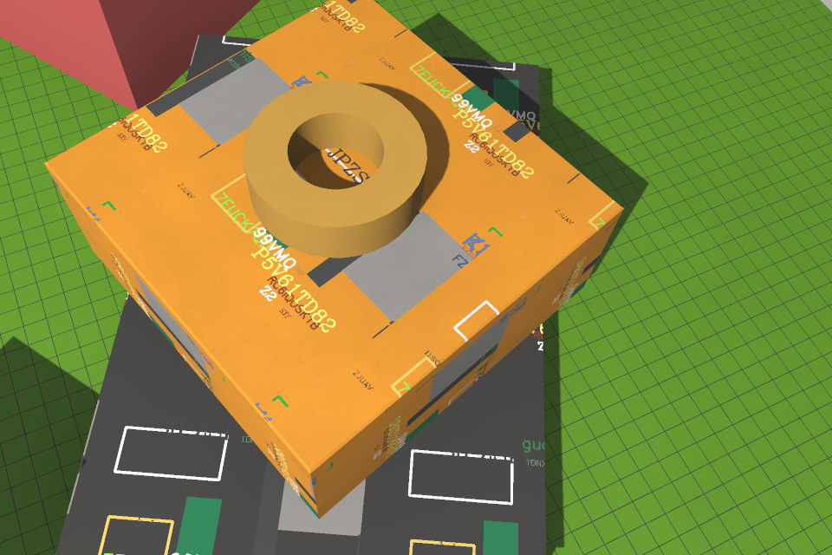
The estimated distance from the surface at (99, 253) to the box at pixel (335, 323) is 122 millimeters.
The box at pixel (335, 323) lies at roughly 256 millimeters from the camera.
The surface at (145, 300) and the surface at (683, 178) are 267 millimeters apart.
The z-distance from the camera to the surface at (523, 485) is 296 millimeters.
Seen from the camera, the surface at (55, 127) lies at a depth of 397 millimeters.
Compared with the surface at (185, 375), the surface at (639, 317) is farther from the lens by 57 millimeters.
